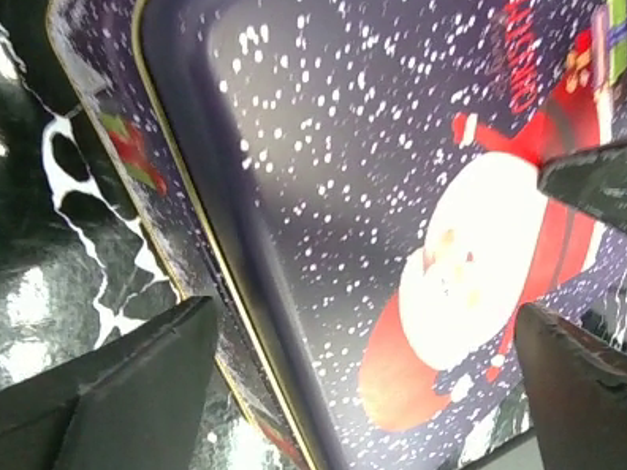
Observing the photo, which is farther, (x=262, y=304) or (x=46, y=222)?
(x=46, y=222)

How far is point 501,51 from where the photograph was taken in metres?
0.155

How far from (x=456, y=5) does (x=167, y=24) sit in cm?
6.9

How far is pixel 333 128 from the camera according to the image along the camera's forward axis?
0.128 m

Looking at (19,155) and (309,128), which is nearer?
(309,128)

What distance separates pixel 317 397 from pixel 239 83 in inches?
3.11

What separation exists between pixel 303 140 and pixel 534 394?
2.96 inches

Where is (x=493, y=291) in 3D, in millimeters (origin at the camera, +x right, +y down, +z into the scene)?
(55, 18, 186)

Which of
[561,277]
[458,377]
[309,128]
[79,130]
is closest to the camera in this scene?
[309,128]

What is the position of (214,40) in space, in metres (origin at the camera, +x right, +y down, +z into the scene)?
(-0.017, -0.033, 0.107)

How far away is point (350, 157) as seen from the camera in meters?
0.133

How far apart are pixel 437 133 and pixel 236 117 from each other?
56 mm

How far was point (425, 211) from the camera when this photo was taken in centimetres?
15.4

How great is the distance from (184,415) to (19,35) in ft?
0.318

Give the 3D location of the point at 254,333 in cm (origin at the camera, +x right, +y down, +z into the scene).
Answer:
(-1.3, 2.3, 14.5)

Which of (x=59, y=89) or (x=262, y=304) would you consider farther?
(x=59, y=89)

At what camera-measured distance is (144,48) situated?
109 millimetres

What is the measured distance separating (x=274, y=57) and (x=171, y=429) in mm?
73

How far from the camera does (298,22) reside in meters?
0.116

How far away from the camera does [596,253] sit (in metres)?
0.224

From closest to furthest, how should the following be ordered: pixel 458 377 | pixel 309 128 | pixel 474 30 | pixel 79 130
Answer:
pixel 309 128, pixel 474 30, pixel 79 130, pixel 458 377

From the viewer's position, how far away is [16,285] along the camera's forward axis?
16.8 cm

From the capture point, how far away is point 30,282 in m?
0.170
